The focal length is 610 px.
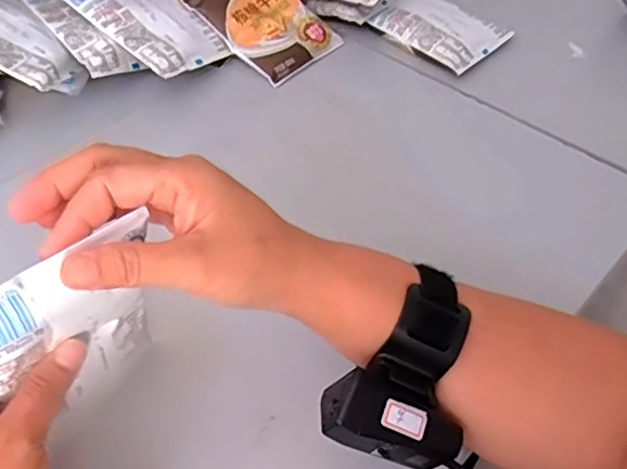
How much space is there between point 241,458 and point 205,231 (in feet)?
0.489

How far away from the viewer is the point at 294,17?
613 millimetres

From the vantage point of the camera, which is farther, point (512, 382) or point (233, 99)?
point (233, 99)

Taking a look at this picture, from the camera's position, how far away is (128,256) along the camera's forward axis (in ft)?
0.888

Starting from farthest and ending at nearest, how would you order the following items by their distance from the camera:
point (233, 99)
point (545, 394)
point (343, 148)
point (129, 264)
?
point (233, 99) → point (343, 148) → point (545, 394) → point (129, 264)

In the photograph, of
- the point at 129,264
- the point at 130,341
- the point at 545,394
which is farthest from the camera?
the point at 130,341

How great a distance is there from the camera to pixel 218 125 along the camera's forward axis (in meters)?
0.558

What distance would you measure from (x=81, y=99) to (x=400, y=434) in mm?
439

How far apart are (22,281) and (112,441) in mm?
139

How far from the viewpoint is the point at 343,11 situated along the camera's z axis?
62.7 centimetres

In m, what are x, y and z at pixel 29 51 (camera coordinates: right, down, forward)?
(-0.243, -0.157, 0.538)

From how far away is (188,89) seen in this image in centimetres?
58.3

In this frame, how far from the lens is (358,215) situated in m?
0.491

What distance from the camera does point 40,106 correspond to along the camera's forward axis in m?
0.568

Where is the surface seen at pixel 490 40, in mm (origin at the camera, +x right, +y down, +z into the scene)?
(179, -195, 615)

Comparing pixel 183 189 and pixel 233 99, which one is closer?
pixel 183 189

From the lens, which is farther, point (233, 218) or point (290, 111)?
point (290, 111)

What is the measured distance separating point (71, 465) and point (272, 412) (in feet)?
0.384

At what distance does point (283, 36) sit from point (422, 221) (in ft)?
0.795

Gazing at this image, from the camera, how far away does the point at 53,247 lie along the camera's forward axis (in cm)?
27.4

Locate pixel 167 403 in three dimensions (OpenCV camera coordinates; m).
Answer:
(-0.089, 0.104, 0.370)

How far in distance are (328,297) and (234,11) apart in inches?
15.84

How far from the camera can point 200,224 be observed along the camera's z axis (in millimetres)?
277
